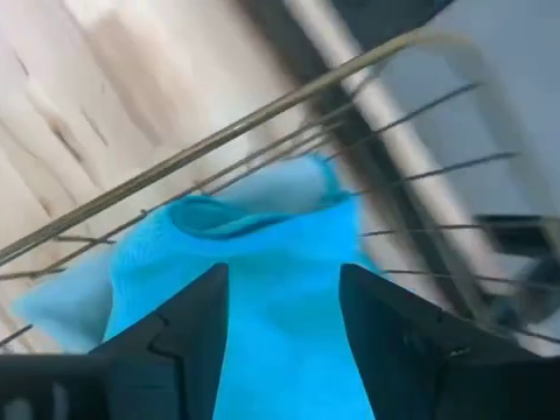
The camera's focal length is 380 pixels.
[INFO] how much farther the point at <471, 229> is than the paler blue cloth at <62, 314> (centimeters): 9.7
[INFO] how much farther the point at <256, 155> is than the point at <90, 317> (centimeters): 8.4
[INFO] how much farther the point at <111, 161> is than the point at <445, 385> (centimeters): 17.5
